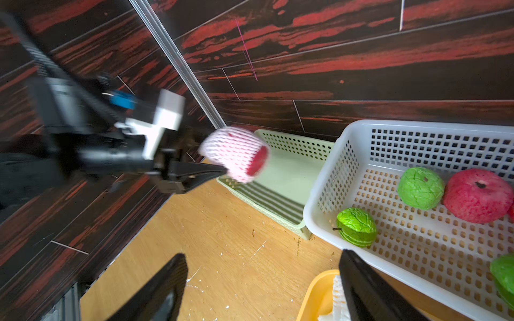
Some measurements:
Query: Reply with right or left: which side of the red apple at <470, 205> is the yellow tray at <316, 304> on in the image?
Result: Left
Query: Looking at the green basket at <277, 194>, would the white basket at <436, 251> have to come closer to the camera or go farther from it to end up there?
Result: Farther
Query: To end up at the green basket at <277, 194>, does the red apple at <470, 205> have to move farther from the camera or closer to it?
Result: Farther
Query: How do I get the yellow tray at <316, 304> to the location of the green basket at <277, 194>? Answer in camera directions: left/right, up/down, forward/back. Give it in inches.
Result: Left: 1.7 in, then up: 4.9 in, then forward: 8.2 in
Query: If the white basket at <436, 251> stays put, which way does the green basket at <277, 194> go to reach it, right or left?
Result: Right
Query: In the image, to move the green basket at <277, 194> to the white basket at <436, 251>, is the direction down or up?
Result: Down
